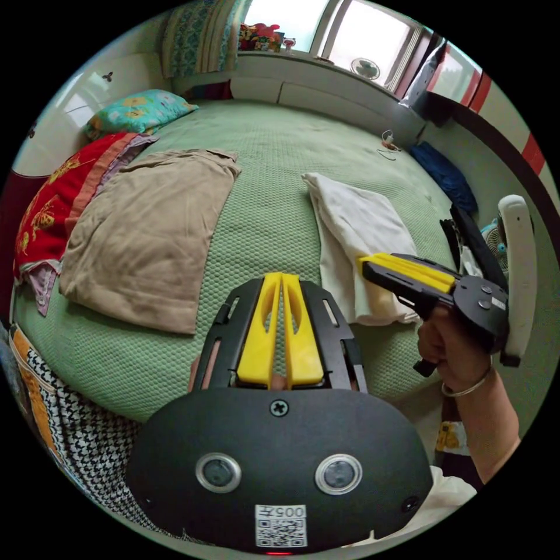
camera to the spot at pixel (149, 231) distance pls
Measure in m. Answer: 0.215 m.
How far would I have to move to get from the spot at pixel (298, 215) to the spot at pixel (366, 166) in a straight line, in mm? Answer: 517 mm.
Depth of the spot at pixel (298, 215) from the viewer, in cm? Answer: 33.0 cm.
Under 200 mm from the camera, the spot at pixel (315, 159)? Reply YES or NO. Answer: NO.
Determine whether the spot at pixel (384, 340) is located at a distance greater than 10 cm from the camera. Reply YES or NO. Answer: YES.
